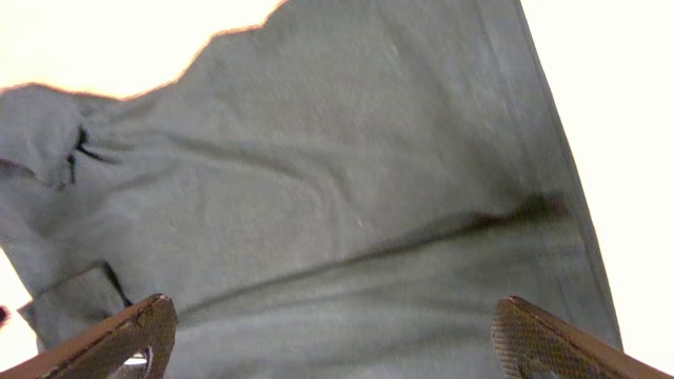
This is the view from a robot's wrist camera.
Tell me whether the jaws would still fall short of the dark fabric at pixel 331,191 once pushed 3 inches along their axis. Write 1 for yes and 0 for no.
Answer: 1
